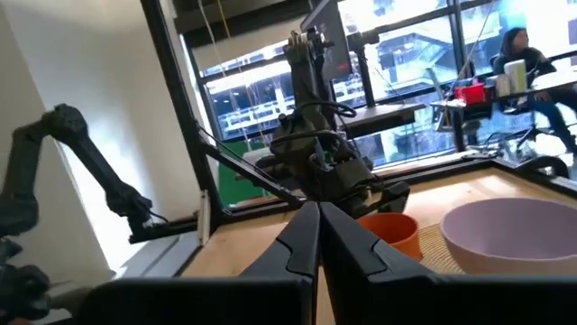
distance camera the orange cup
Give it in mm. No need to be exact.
359
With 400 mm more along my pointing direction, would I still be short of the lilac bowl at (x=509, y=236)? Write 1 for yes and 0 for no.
0
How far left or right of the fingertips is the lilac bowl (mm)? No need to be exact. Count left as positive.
-261
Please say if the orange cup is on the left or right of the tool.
right
